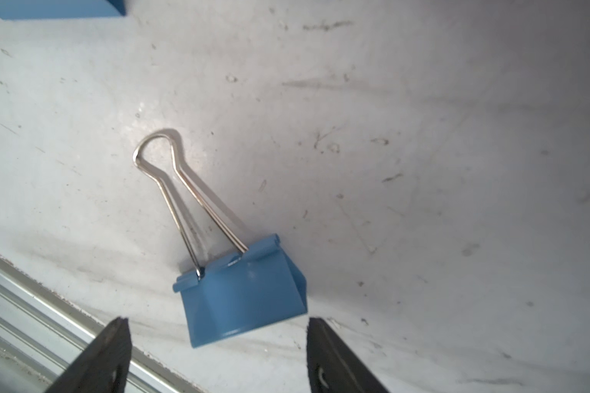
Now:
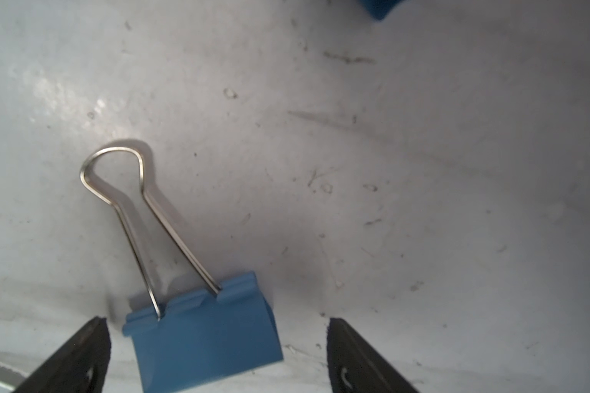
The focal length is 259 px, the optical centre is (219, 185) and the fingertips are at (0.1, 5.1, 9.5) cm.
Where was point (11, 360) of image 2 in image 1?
[102, 317]
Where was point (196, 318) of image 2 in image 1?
[228, 276]
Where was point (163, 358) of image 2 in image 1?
[204, 311]
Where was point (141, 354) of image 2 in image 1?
[187, 308]
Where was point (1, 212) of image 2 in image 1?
[90, 195]
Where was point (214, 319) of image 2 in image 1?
[243, 277]
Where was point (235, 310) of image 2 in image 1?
[260, 268]
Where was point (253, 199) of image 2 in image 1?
[266, 166]
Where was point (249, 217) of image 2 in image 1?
[265, 183]
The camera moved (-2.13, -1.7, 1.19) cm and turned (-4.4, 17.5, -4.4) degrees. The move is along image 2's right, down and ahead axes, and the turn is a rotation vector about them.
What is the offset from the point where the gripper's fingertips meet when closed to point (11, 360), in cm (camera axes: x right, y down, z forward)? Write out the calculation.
In image 1: (102, 317)
Lens distortion: small
With the camera's turn undone = (102, 317) rotated by (4.4, -17.5, 4.4) degrees = (-17, 305)
Parallax in y = 305 − 360 = -55 px
Pixels from centre = 305 − 185 = 120 px
Depth = (focal length × move down − pixels from centre × move ahead) / parallax = (259 × (-1.7) − 120 × 1.19) / (-55) = (-440.3 − 142.8) / (-55) = -583.1 / (-55) = 10.6 cm
Right of the camera ≈ -8.5 cm
Down from the camera ≈ 6.7 cm
From the fingertips = (right, down, depth) − fingertips = (-8.5, 6.7, 10.6) − (0.1, 5.1, 9.5) = (-8.6, 1.6, 1.1) cm
Between the fingers? no
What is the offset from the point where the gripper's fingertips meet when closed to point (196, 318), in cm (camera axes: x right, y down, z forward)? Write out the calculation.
In image 1: (228, 276)
Lens distortion: small
With the camera's turn undone = (228, 276) rotated by (4.4, -17.5, 4.4) degrees = (141, 255)
Parallax in y = 255 − 318 = -63 px
Pixels from centre = 255 − 185 = 70 px
Depth = (focal length × move down − pixels from centre × move ahead) / parallax = (259 × (-1.7) − 70 × 1.19) / (-63) = (-440.3 − 83.3) / (-63) = -523.6 / (-63) = 8.3 cm
Right of the camera ≈ -0.7 cm
Down from the camera ≈ 4.0 cm
From the fingertips = (right, down, depth) − fingertips = (-0.7, 4.0, 8.3) − (0.1, 5.1, 9.5) = (-0.8, -1.1, -1.2) cm
Between the fingers? maybe
